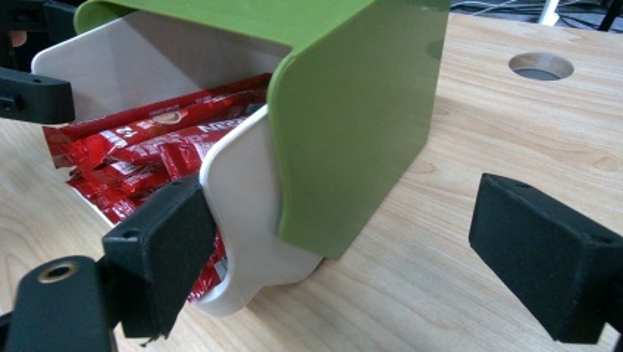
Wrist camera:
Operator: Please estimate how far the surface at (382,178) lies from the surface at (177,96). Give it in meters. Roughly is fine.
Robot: 0.14 m
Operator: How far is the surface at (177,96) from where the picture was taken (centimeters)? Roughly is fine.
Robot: 20 cm
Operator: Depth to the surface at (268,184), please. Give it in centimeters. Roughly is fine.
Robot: 10 cm
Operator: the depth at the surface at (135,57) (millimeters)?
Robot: 176 mm
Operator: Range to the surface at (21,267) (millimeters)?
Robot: 214 mm
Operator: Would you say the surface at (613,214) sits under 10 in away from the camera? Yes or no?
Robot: yes
